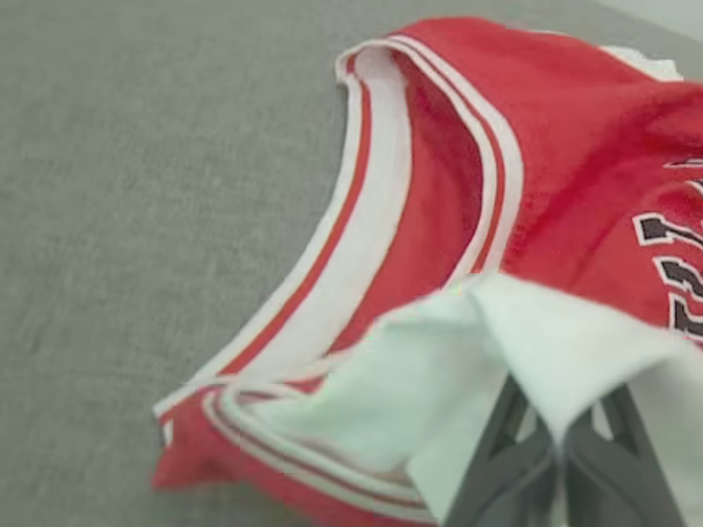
Q: In this picture, how far from the camera is point (248, 504) in inches?
A: 6.6
Q: Which sits in front relative to the camera, point (660, 142) or point (616, 276)?
A: point (616, 276)
Q: quick q: point (408, 183) under 5 inches from the cam? Reply YES or NO.
A: NO
Q: i need the depth for point (538, 161)
(Unit: inches)
A: 9.0
